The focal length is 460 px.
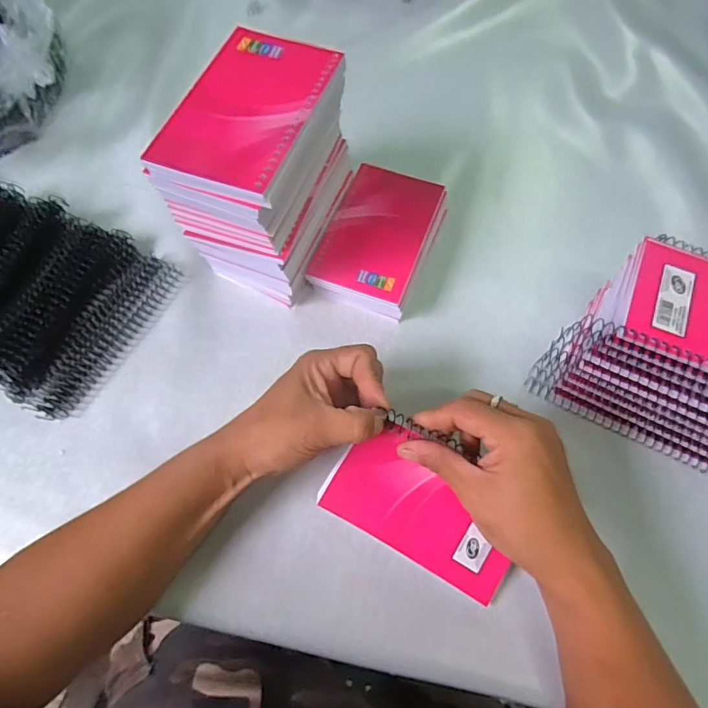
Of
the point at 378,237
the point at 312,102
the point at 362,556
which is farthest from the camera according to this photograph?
the point at 378,237

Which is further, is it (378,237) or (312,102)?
(378,237)

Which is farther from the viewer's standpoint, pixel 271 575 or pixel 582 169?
pixel 582 169

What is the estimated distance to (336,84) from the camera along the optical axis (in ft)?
1.017

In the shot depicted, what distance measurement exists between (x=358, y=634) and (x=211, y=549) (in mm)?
113

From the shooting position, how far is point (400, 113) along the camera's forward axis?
0.494 m

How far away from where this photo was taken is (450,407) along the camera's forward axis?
0.898ft

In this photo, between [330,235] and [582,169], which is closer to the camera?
[330,235]

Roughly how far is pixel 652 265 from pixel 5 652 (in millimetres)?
434

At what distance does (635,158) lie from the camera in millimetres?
453

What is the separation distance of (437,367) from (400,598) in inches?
6.73

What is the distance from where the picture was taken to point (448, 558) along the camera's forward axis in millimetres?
307

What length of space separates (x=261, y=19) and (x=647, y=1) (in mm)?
465

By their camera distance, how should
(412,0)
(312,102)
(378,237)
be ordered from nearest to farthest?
1. (312,102)
2. (378,237)
3. (412,0)

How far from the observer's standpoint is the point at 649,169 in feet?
1.476

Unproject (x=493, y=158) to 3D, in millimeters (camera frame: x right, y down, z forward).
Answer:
(145, -203, 476)

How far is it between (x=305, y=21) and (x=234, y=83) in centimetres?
34.1

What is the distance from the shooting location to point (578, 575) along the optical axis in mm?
237

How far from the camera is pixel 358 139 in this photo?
0.477m

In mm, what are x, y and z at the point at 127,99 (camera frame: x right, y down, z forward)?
(-248, -279, 501)

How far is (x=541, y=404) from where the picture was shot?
358 mm

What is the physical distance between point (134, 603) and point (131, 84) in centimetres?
52.3

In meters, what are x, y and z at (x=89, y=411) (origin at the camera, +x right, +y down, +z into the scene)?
(-0.207, 0.045, 0.357)
